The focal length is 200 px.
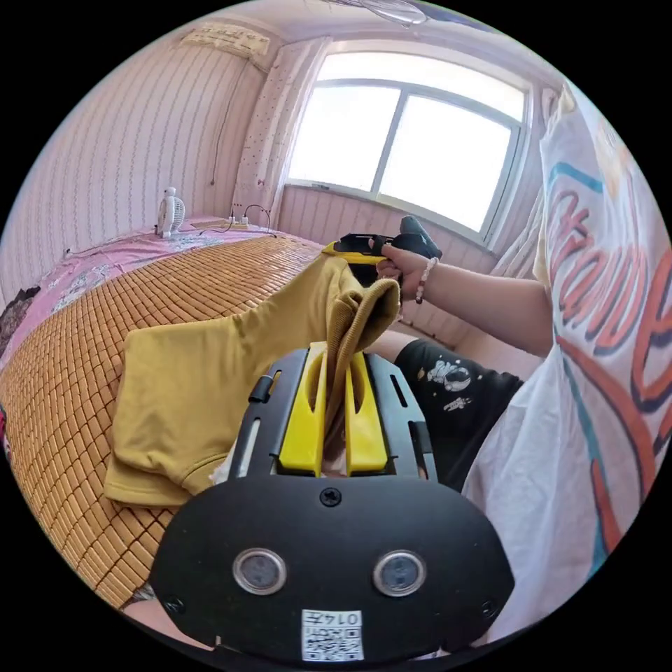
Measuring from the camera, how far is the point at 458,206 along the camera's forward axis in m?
1.272

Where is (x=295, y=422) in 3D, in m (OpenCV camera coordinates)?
(-0.017, 0.031, 0.073)

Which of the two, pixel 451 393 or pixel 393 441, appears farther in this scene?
pixel 451 393

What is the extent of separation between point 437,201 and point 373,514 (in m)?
2.010

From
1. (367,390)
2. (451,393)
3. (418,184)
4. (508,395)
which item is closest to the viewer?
(367,390)

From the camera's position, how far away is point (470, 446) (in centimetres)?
23.0

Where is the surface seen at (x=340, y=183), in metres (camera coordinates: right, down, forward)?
(0.032, -1.558, 1.563)

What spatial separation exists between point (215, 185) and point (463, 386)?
2655 mm

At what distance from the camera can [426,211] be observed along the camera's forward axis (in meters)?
1.407

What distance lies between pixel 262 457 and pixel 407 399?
0.064 m

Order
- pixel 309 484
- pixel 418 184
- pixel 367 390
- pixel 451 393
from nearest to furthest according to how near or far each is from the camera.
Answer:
1. pixel 309 484
2. pixel 367 390
3. pixel 451 393
4. pixel 418 184

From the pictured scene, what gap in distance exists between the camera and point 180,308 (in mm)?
432

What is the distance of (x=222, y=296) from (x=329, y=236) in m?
1.531

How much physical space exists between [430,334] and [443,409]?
71.35 inches

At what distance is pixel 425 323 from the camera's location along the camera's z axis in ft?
6.148

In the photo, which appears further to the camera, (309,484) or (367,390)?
(367,390)

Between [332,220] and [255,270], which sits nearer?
[255,270]

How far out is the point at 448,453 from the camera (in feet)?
0.823

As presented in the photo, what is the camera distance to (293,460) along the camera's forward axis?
6.0 centimetres

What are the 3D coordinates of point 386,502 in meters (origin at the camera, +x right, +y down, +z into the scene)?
(0.014, 0.045, 0.044)

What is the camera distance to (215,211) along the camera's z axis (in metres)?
1.691

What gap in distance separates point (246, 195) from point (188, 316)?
6.927 ft

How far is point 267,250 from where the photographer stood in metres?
0.941
